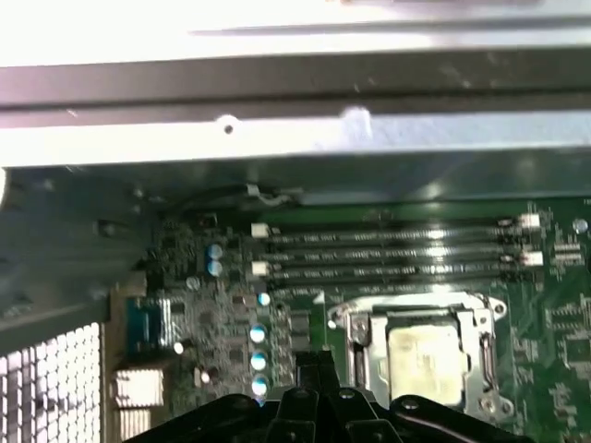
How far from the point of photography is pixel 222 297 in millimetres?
211

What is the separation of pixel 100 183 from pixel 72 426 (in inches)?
4.16

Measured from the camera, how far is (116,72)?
2.58 inches

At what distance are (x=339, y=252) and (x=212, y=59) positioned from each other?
6.22 inches

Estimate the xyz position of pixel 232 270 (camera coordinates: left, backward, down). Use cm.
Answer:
(3.5, -21.1, 2.6)

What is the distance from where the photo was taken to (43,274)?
0.346 ft

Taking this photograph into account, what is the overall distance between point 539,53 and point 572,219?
7.64 inches

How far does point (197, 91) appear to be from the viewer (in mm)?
65

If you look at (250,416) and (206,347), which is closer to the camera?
(250,416)

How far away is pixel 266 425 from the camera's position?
0.103 m

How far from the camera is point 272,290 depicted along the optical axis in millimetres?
210

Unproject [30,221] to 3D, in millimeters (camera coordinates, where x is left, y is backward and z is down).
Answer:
(68, -93, -1)

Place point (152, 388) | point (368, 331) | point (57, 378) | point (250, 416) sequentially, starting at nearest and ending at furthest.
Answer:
point (250, 416), point (57, 378), point (152, 388), point (368, 331)

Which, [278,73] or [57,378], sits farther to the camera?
[57,378]

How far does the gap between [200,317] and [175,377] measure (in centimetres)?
3.6

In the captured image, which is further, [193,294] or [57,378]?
[193,294]

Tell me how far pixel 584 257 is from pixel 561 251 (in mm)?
14

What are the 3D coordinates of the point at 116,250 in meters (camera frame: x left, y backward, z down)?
(0.068, -0.140, 0.010)

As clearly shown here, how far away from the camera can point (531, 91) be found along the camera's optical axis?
0.217ft

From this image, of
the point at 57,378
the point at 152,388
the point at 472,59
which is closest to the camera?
the point at 472,59

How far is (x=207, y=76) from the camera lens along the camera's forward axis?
0.214 ft

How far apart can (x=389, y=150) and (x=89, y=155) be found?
0.178 feet

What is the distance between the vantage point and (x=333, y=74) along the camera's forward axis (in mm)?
65
